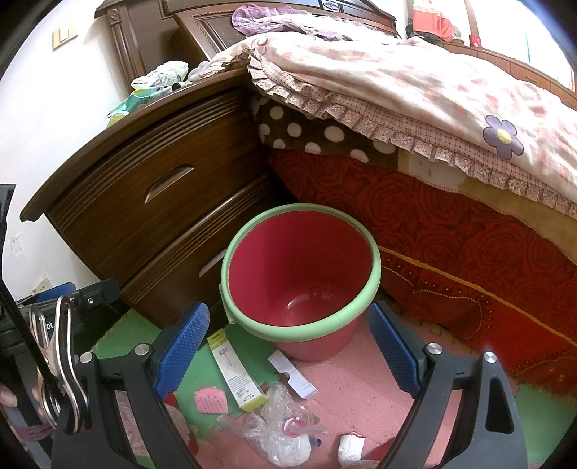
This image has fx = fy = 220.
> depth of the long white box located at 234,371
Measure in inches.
15.7 inches
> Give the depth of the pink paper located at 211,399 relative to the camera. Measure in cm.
40.5 centimetres
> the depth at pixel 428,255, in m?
0.318 metres
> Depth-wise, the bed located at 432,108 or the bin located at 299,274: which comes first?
the bed
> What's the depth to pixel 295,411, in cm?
35.5 centimetres
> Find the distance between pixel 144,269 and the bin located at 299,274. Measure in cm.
33.2 centimetres
